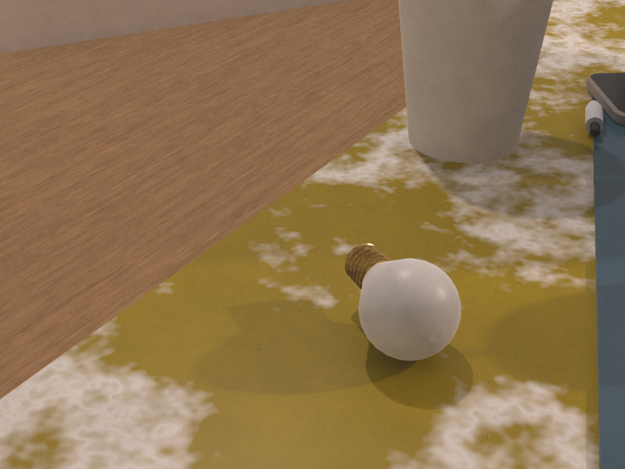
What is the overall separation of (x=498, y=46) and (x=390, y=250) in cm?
12.3

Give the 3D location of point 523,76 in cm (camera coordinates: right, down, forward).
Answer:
(10.9, -8.2, 48.5)

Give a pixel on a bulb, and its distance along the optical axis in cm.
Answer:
(404, 303), 33.3 cm

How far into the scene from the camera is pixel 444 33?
46.7 cm

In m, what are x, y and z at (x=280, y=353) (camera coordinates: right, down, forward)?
(-0.012, 0.046, 0.359)

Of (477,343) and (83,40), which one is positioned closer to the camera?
(477,343)

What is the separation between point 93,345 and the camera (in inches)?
14.33

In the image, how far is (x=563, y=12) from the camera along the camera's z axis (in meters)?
0.75

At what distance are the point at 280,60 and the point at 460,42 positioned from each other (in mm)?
2773

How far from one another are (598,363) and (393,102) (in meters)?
2.55

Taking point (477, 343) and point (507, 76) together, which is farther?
point (507, 76)

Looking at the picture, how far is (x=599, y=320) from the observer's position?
1.225ft

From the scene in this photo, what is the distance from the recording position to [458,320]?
0.34 meters

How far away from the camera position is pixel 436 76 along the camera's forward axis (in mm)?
483

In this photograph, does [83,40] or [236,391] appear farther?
[83,40]

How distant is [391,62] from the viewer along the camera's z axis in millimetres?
3171

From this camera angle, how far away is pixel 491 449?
31.3 centimetres

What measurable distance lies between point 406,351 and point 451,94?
0.19 meters
